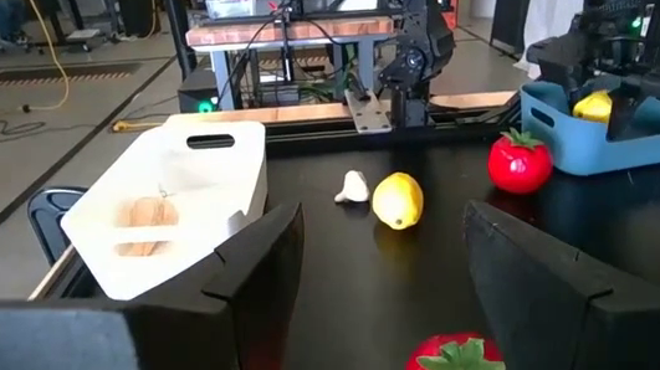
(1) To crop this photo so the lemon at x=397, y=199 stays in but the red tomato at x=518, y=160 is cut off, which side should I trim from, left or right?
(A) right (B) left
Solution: A
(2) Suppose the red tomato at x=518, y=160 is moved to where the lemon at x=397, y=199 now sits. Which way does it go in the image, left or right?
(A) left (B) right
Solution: A
